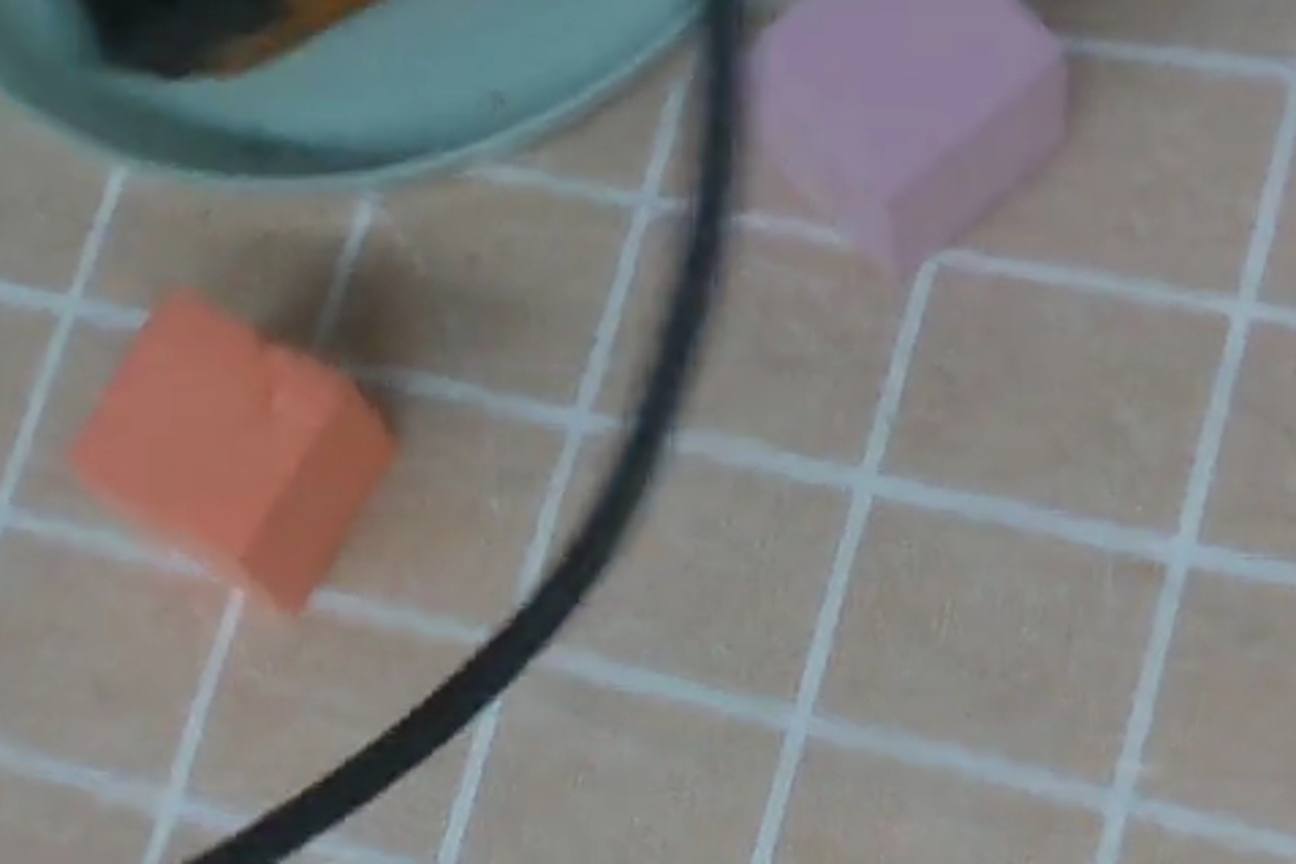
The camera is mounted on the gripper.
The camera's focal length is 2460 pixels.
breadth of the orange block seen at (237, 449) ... 5 centimeters
